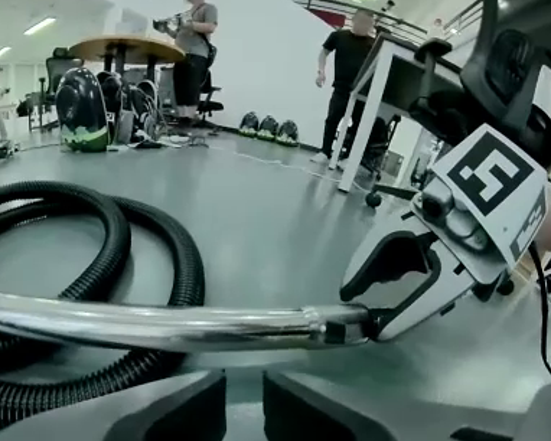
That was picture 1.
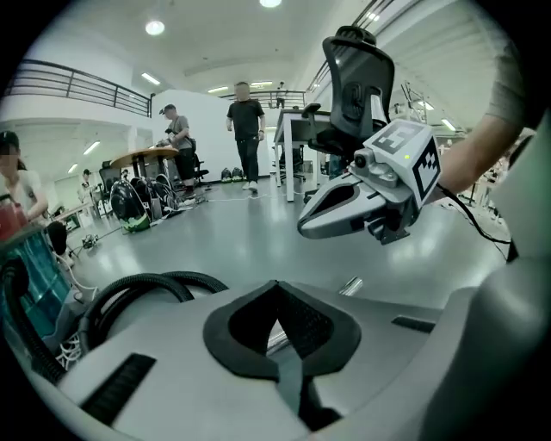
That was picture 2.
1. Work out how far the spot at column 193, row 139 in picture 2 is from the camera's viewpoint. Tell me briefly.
1.872 m, roughly.
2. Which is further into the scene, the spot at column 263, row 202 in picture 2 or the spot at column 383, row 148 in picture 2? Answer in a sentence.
The spot at column 263, row 202 in picture 2 is further away.
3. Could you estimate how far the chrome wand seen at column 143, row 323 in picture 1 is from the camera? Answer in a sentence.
I'd say 0.113 m.
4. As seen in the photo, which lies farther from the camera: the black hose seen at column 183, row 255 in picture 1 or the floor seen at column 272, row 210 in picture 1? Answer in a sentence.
The floor is more distant.
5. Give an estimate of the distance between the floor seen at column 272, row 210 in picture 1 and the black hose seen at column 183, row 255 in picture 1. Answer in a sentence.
I get 0.370 m.
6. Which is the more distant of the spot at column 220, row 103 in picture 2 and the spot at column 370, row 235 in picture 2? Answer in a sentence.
The farther one is the spot at column 220, row 103 in picture 2.
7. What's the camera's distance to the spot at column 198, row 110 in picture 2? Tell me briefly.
Depth: 2.856 m.
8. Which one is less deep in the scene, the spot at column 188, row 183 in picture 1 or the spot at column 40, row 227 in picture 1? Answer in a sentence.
I'd say the spot at column 40, row 227 in picture 1.
